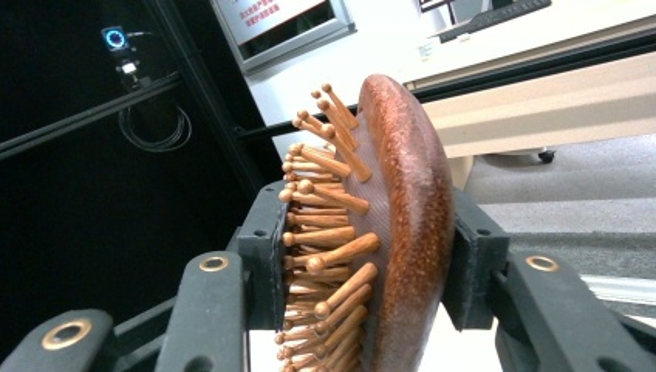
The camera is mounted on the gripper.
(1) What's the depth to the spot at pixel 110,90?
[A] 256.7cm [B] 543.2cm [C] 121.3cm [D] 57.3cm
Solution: [C] 121.3cm
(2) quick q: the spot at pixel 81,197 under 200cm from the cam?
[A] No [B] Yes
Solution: [B] Yes
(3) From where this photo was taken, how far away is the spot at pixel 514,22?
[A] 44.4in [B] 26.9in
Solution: [A] 44.4in
